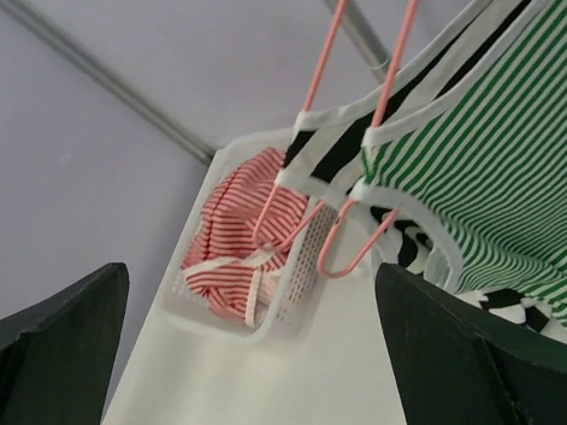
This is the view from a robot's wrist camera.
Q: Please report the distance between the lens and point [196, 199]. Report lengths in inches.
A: 43.3 inches
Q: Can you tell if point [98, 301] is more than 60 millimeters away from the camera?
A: yes
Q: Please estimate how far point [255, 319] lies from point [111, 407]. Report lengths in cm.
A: 39.4 centimeters
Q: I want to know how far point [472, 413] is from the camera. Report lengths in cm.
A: 8.8 centimeters
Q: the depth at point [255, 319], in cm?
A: 69.1 centimeters
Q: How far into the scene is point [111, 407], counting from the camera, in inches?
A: 34.1 inches
